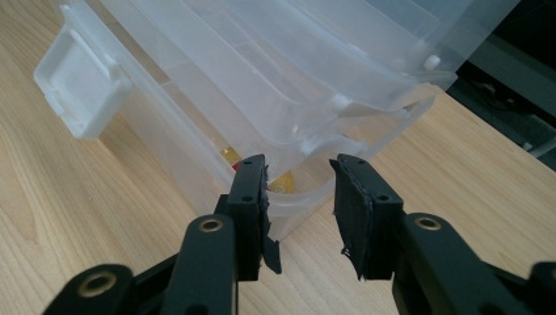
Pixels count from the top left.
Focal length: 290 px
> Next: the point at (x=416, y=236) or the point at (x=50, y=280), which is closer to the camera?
the point at (x=416, y=236)
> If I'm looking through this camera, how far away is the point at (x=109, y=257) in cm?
about 19.0 centimetres
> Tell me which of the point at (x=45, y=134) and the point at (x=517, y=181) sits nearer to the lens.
the point at (x=45, y=134)
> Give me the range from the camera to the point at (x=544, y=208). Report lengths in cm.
about 32.6 centimetres
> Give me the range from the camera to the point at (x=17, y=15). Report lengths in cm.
about 29.6 centimetres
